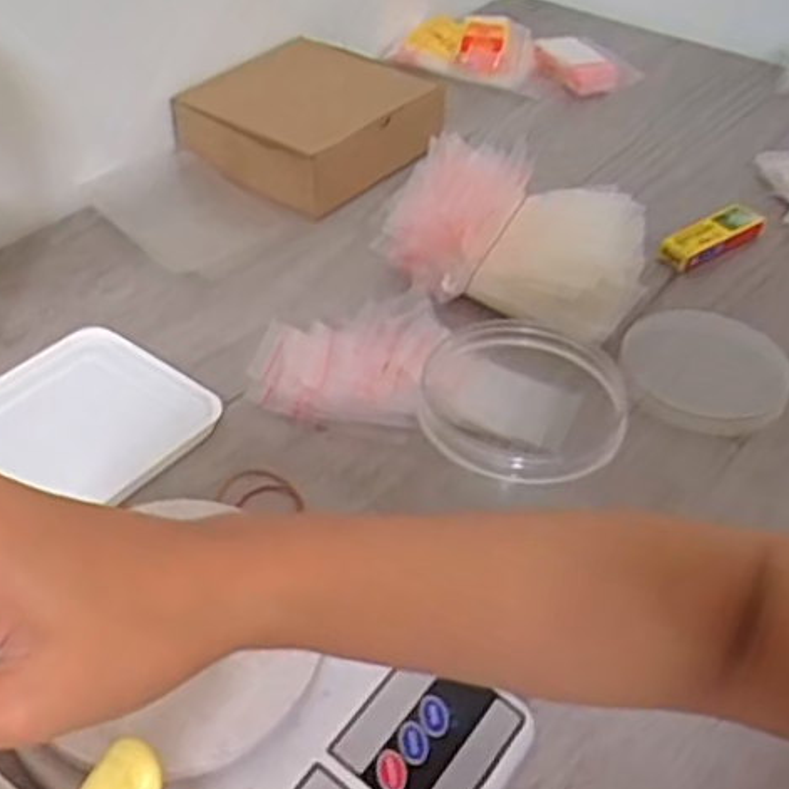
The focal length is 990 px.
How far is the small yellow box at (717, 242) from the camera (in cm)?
71.2
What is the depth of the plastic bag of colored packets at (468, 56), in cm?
97.0
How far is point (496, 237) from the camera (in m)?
0.65
